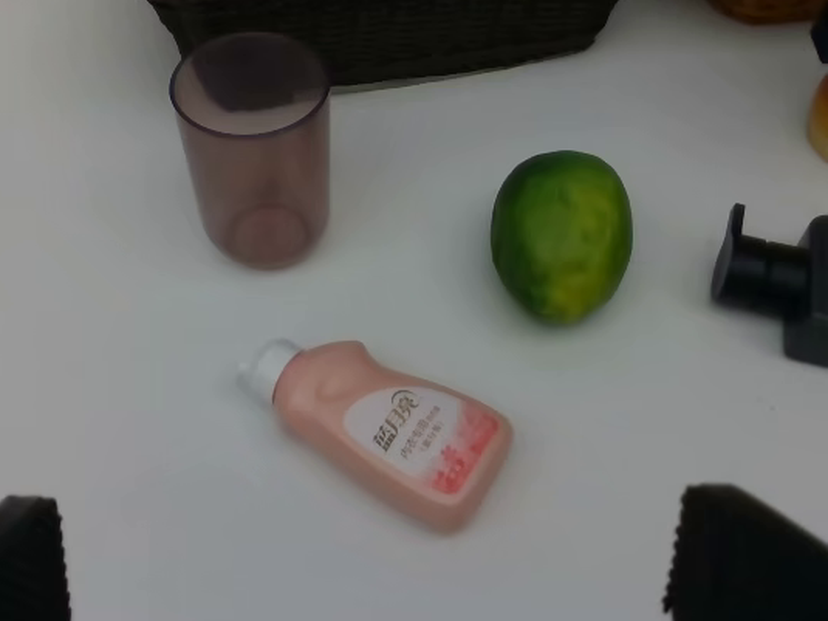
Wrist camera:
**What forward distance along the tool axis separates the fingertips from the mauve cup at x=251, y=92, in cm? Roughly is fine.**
~33 cm.

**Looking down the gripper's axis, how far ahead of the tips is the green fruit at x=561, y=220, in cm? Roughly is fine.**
~29 cm.

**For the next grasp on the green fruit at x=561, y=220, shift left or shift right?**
Right.

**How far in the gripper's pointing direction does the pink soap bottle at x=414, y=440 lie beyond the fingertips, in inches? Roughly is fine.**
~9 in.

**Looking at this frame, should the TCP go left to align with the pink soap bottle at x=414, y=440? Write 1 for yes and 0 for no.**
0

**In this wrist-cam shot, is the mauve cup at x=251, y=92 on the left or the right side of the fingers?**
Left.

